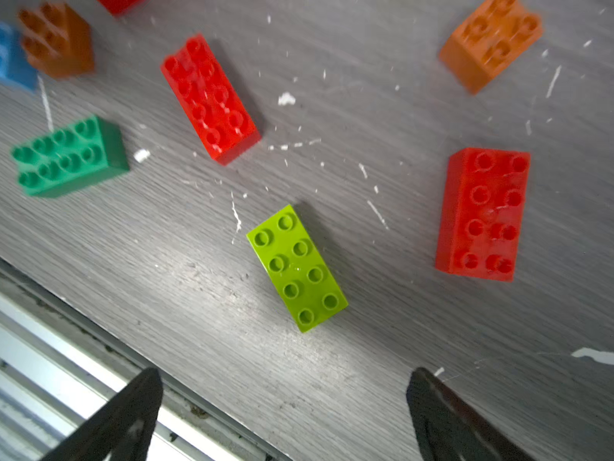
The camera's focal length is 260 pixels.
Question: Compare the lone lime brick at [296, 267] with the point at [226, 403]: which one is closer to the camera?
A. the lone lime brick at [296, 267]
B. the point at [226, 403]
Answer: A

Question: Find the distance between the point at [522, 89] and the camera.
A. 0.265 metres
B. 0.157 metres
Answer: B

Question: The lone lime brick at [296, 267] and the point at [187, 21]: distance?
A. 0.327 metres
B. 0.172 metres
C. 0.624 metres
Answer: B

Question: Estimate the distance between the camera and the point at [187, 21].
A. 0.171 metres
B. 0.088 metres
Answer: A

